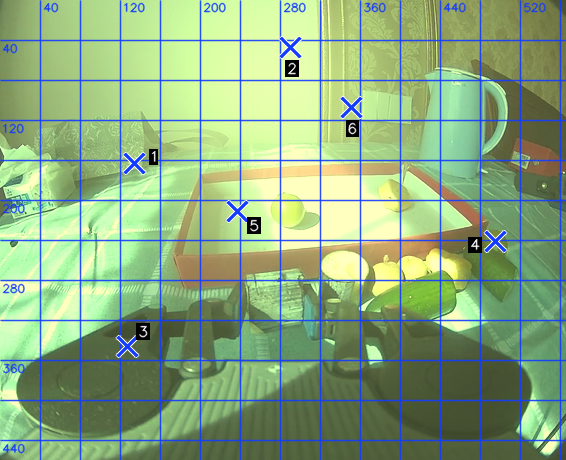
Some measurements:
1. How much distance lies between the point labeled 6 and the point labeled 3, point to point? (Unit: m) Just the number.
0.759
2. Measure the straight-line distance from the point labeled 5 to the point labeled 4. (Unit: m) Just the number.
0.298
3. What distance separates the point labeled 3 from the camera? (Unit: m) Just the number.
0.061
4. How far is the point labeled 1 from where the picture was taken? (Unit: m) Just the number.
0.449
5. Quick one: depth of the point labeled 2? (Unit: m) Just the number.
0.619
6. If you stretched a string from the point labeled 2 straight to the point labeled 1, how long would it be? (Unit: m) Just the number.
0.522
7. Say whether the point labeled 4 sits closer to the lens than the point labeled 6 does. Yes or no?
Yes.
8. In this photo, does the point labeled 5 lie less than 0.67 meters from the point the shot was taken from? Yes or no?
Yes.
